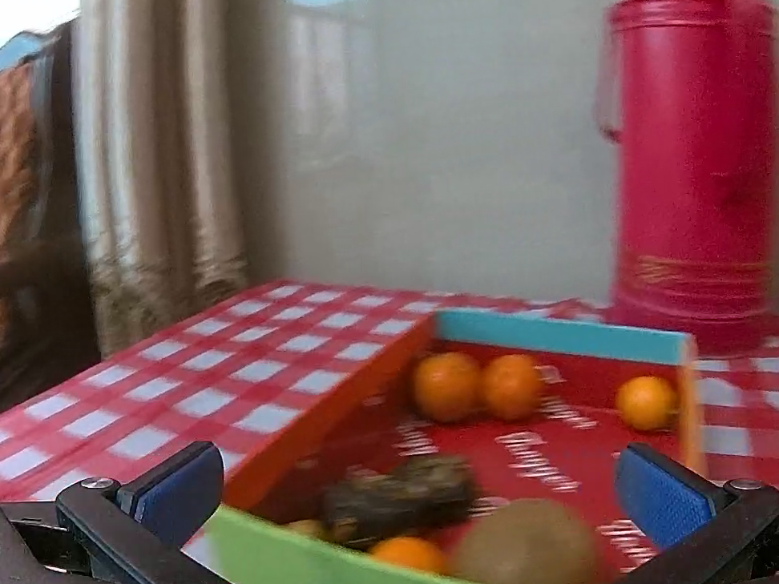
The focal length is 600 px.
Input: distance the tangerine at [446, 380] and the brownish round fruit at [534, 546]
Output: 163 millimetres
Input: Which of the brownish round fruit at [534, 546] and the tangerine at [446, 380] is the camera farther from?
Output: the tangerine
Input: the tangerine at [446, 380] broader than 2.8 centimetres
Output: yes
